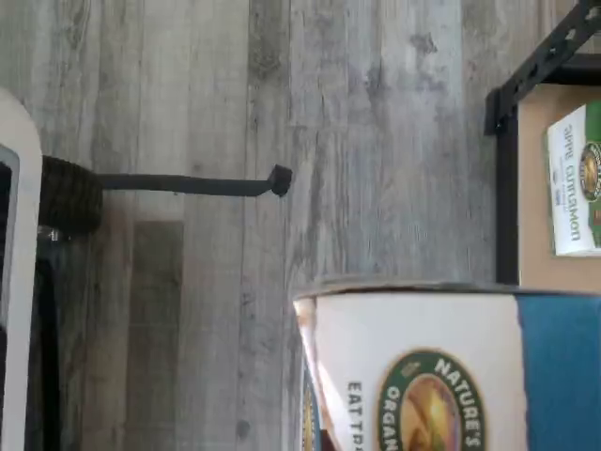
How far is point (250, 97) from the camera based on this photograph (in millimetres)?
652

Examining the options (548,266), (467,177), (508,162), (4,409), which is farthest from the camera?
(467,177)

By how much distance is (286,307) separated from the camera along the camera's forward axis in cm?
61.8

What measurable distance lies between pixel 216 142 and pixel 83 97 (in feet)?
0.533

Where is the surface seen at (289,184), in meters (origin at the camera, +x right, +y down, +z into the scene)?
(-0.021, -0.058, 0.637)

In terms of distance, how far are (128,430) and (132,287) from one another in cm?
15.0

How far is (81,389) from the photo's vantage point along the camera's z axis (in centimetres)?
61.0

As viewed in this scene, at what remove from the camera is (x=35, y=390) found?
0.602 meters

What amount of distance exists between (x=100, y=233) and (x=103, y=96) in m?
0.159

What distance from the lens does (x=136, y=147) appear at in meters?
0.646

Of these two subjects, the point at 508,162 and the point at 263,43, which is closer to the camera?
the point at 508,162

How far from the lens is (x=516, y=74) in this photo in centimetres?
55.7

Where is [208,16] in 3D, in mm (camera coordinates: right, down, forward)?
(-117, -256, 665)

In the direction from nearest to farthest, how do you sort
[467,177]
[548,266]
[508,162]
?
[548,266] → [508,162] → [467,177]

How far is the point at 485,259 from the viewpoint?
0.624 m

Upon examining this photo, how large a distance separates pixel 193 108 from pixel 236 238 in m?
0.159

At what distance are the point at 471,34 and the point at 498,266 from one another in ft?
0.887

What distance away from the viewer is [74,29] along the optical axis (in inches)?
26.15

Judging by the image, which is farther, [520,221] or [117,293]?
[117,293]

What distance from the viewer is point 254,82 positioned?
0.655m

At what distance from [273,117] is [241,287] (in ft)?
0.646

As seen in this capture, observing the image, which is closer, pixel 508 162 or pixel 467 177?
pixel 508 162

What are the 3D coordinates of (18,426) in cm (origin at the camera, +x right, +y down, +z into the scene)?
(-19.1, 12.5, 37.5)
